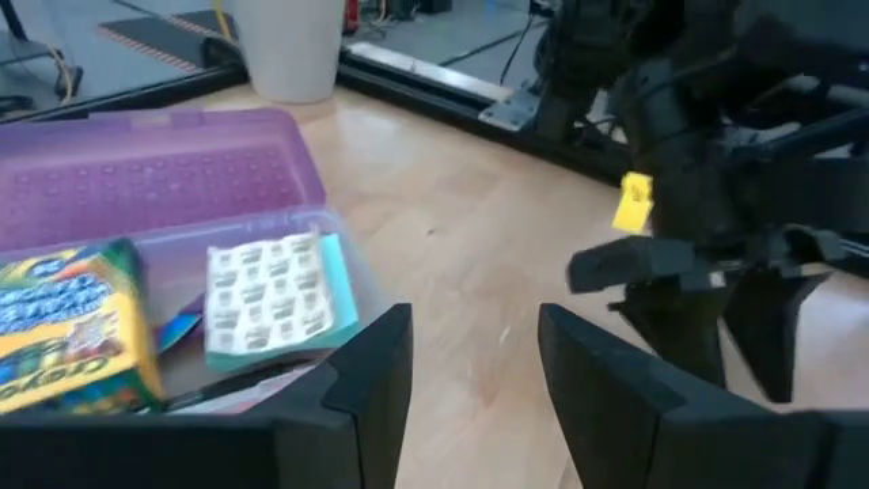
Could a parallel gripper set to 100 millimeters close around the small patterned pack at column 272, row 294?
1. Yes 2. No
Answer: 1
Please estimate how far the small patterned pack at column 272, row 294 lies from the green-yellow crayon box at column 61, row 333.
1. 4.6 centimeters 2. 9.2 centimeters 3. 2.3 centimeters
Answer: 2
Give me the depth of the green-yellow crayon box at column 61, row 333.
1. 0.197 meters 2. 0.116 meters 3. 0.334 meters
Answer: 1
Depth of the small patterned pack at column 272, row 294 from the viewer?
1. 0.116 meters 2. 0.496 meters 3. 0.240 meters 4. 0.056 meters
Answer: 3
